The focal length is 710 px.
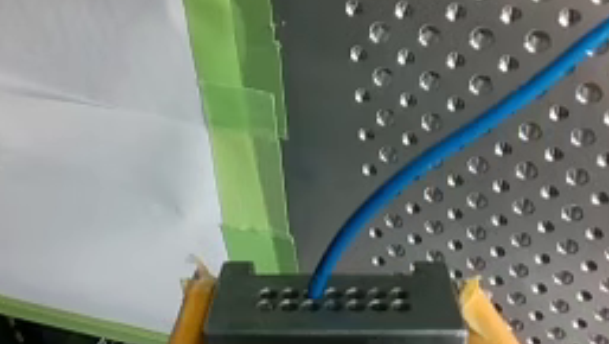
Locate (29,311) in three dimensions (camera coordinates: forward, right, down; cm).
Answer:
(55.4, -21.2, 10.8)

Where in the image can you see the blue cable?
(531,84)

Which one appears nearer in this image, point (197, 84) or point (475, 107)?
point (475, 107)

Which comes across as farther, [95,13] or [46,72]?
[46,72]

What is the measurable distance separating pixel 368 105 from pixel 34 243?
0.290 m

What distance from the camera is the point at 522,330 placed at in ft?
1.195

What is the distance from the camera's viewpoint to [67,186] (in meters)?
0.437

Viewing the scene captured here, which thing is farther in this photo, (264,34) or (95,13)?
(95,13)

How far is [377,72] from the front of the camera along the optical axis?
0.301 m

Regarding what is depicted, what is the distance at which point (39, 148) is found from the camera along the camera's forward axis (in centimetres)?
42.6

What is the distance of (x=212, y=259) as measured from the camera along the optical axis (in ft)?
1.388

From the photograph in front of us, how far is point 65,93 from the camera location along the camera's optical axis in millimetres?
386

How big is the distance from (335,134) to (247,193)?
7.1 centimetres

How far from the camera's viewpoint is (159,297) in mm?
471

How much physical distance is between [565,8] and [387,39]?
0.068m

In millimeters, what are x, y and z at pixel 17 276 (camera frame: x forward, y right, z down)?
(527, -210, 77)

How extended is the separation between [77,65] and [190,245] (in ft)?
0.398

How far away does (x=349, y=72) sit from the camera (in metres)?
0.304
